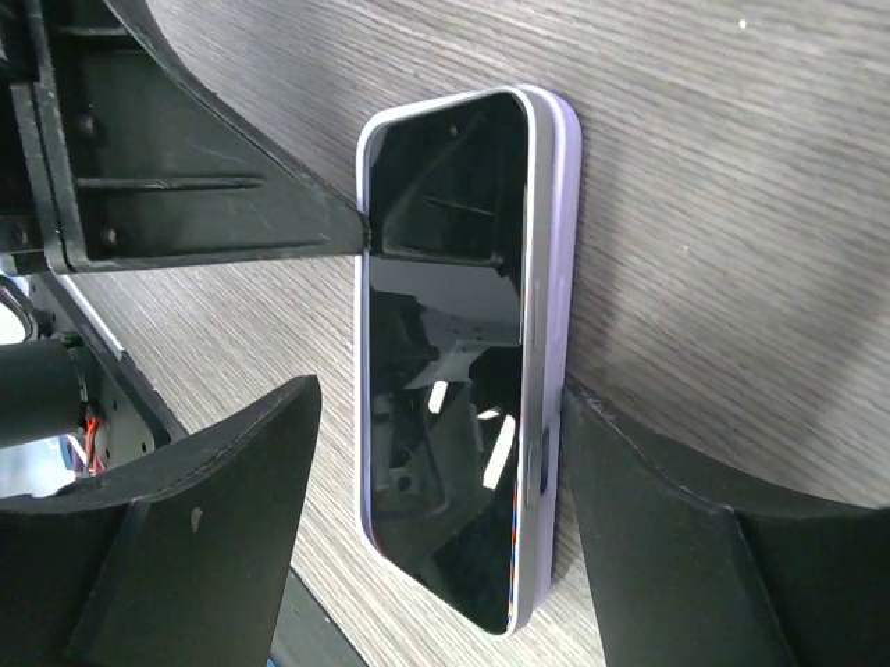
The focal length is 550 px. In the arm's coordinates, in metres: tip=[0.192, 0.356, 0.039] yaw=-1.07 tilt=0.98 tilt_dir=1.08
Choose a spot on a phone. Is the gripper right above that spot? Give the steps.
Phone: pixel (445, 348)
Going straight down, the gripper lands at: (455, 393)
Error right in the image: about -0.004 m
Error up in the image: about 0.013 m
Image right, in the arm's axes = (cos(yaw), sin(yaw)) = (cos(-1.07), sin(-1.07)) = (0.480, -0.877)
Image up, in the arm's axes = (-sin(yaw), cos(yaw)) = (0.877, 0.480)
Move = error right * image right + error up * image up = -0.004 * (0.480, -0.877) + 0.013 * (0.877, 0.480) = (0.009, 0.010) m
Target = tip + move = (0.192, 0.356) + (0.009, 0.010) = (0.201, 0.366) m
Distance to move = sqrt(0.009^2 + 0.010^2) = 0.013 m
Lined up (within 0.02 m)? 0.013 < 0.02, so yes
